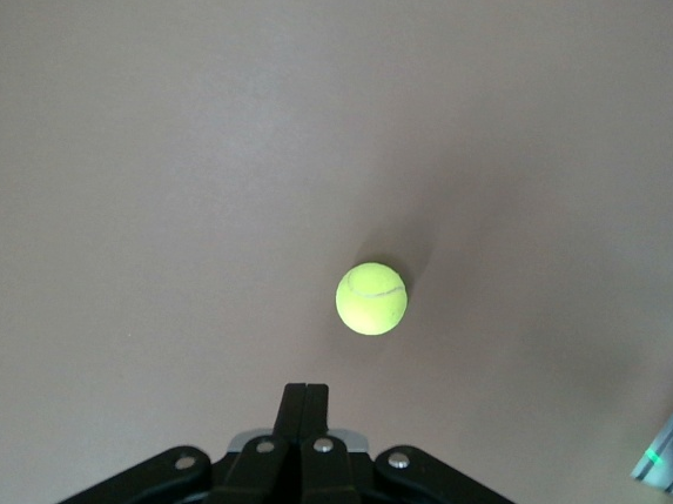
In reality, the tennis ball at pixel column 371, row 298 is 7cm wide.
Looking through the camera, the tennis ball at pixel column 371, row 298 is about 41cm away.
